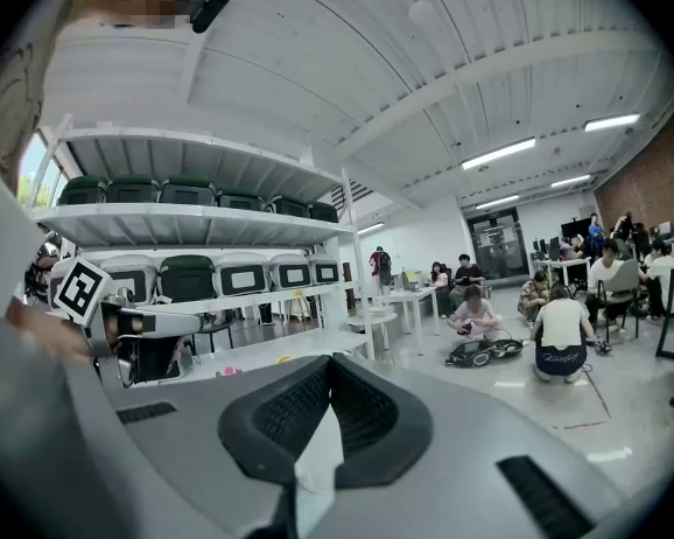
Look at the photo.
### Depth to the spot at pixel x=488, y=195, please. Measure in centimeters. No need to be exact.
358

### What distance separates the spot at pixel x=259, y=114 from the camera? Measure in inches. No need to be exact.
57

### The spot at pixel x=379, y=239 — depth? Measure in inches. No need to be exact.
205

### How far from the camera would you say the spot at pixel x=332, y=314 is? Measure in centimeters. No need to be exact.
170

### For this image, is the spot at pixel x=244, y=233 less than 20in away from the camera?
No

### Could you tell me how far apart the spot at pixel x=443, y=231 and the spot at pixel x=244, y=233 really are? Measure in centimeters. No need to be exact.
448

